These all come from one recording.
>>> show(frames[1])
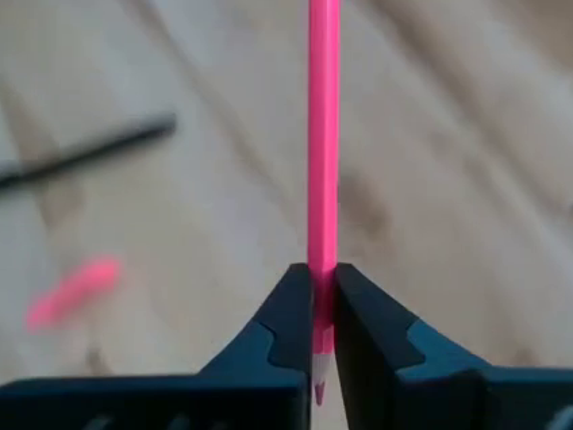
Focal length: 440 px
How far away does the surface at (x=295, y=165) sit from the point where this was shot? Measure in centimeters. 22.3 cm
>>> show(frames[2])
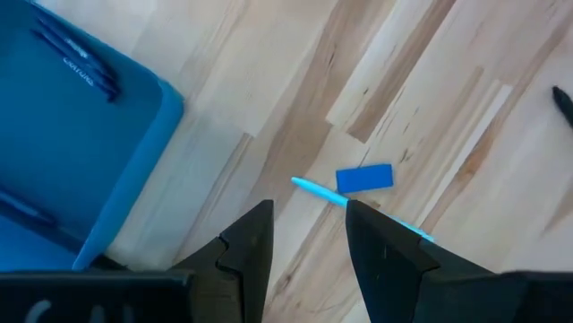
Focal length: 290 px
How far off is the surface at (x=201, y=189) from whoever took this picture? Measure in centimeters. 27.3 cm
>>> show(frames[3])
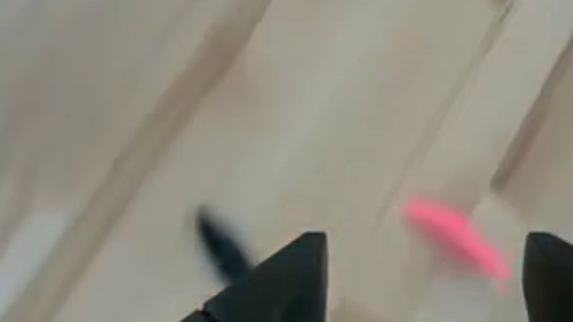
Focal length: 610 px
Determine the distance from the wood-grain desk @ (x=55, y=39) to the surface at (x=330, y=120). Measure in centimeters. 8.6 cm
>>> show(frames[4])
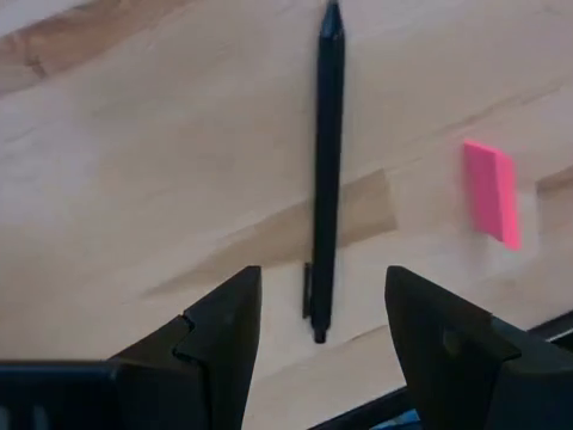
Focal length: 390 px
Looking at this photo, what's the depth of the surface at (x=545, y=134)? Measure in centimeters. 17.5 cm
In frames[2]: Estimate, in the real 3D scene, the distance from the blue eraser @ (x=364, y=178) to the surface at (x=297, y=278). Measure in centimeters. 11.7 cm
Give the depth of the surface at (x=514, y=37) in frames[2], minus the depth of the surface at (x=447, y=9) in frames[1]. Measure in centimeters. 4.3 cm
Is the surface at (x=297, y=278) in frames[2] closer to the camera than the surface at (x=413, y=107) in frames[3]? No
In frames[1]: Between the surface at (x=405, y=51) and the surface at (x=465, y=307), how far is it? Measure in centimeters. 12.7 cm
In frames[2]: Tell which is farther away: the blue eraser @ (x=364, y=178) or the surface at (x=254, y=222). The blue eraser @ (x=364, y=178)
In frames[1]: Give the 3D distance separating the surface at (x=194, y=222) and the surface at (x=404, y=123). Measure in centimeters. 11.8 cm
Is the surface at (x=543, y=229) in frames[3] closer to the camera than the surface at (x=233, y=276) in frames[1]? No
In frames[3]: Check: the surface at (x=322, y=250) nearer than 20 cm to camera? Yes
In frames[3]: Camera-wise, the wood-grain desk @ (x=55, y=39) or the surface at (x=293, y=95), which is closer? The wood-grain desk @ (x=55, y=39)
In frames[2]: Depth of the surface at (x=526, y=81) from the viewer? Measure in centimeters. 26.3 cm
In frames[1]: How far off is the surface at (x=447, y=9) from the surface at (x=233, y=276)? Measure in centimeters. 17.2 cm
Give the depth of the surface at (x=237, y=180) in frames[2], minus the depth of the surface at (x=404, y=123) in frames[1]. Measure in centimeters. 5.8 cm
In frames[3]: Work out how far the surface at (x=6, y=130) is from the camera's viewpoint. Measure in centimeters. 15.9 cm
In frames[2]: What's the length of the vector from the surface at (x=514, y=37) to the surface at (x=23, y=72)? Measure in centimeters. 44.4 cm
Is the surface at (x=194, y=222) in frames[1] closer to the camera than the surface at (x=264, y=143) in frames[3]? No
